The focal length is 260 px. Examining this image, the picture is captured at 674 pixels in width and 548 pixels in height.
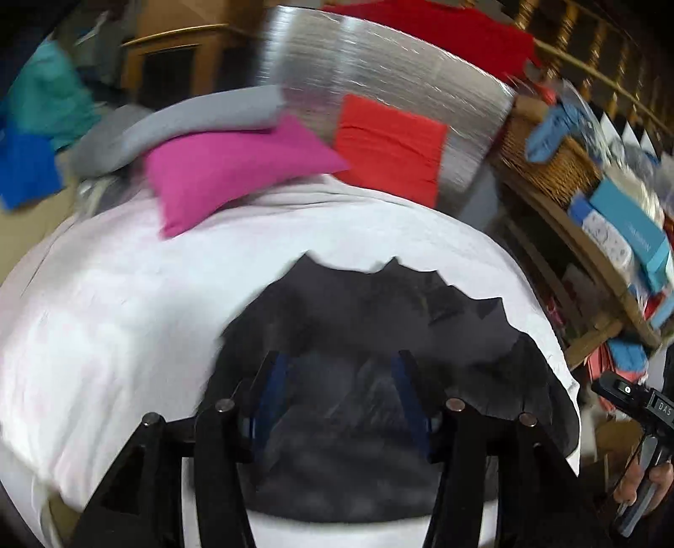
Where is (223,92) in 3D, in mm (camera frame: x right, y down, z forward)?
(-260, -452, 418)

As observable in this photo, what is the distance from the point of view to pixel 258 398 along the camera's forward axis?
7.9 cm

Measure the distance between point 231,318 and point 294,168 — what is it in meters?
0.319

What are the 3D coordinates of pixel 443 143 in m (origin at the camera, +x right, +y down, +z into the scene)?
(0.405, -0.558, 0.811)

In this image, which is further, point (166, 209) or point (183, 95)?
point (183, 95)

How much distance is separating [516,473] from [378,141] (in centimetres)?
90.6

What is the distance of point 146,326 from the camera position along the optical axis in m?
0.257

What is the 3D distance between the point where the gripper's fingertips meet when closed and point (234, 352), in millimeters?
151

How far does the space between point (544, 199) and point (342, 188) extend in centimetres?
63.6

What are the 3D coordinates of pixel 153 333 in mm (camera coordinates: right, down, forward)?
(-224, 53, 256)

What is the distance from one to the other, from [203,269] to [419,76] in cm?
96.8

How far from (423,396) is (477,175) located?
115.6 centimetres

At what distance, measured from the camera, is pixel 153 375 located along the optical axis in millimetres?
224

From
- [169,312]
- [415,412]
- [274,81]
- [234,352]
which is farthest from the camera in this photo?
[274,81]

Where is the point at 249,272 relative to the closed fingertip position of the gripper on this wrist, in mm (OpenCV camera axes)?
(-130, -61, 236)

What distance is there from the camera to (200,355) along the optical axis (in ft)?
0.853

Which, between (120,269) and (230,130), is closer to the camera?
(120,269)

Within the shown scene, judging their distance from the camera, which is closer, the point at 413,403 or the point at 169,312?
the point at 413,403

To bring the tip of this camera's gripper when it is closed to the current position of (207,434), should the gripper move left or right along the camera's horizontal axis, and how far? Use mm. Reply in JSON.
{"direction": "left", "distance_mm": 37}

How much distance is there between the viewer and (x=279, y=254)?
0.414 meters

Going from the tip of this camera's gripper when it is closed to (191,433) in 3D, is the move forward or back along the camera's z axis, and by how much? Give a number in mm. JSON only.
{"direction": "back", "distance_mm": 67}

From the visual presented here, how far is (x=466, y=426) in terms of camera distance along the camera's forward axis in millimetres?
64

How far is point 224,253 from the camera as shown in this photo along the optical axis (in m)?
0.379

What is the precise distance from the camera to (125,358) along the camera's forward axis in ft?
0.727

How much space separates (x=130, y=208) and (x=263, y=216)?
0.314 m

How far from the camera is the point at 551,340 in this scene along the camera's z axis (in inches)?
19.48

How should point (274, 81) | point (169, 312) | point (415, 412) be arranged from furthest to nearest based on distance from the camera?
point (274, 81) > point (169, 312) > point (415, 412)
